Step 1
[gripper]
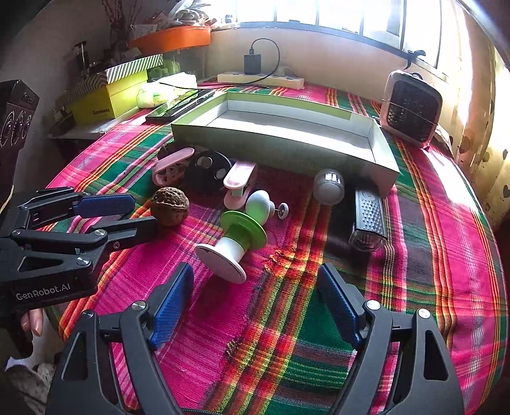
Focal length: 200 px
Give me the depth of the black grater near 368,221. 4.8 inches
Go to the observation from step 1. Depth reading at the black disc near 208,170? 6.5 inches
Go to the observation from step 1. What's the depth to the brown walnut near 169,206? 5.2 inches
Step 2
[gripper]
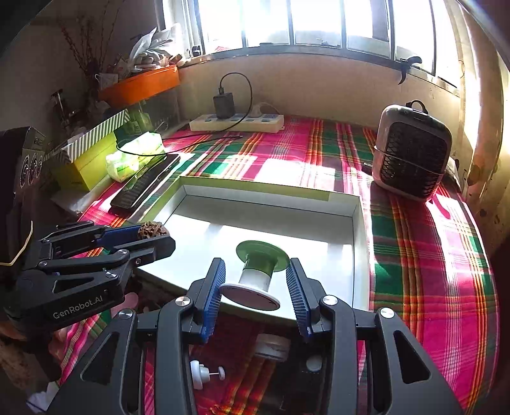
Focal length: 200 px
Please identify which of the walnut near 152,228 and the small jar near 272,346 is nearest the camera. the small jar
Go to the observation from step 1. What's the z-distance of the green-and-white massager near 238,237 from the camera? 4.5 inches
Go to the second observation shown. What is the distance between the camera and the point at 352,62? 13.5 inches
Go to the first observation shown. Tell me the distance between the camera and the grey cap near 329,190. 5.8 inches
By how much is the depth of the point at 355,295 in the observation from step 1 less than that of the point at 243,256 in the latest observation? 1.6 inches
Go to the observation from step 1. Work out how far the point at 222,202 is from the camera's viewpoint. 6.4 inches
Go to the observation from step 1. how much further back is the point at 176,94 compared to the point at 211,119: 4.2 inches
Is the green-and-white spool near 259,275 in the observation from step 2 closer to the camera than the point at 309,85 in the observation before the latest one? yes
